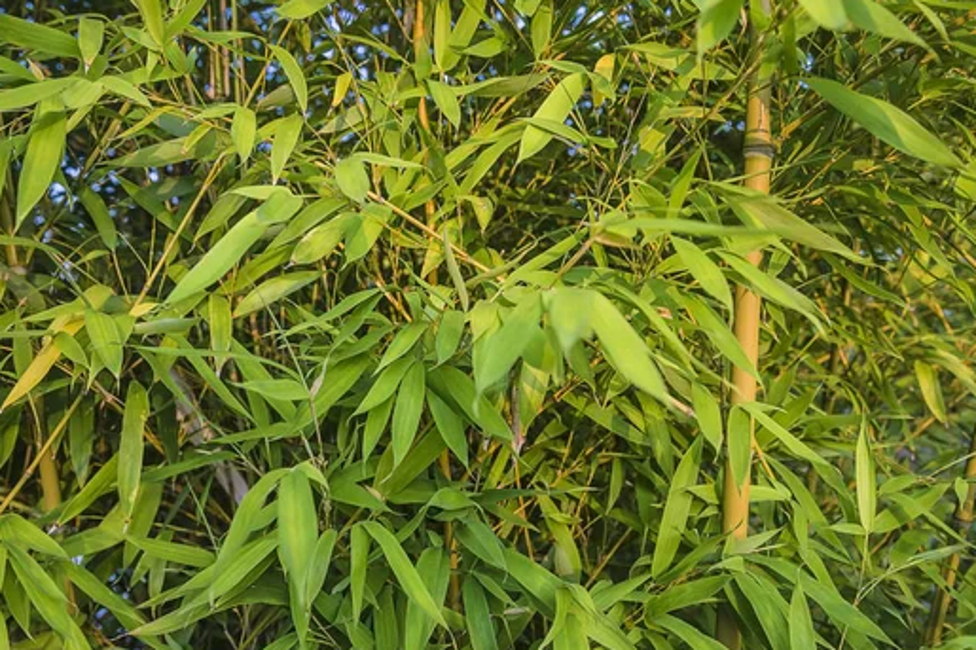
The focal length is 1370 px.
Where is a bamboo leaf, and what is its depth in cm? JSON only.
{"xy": [887, 124], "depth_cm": 98.9}
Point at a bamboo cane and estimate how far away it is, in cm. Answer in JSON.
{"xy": [745, 309], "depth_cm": 124.4}
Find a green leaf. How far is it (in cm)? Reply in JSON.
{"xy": [12, 31], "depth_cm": 111.1}
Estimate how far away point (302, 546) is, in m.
1.053
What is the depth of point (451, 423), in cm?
115.2
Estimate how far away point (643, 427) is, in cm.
136.0
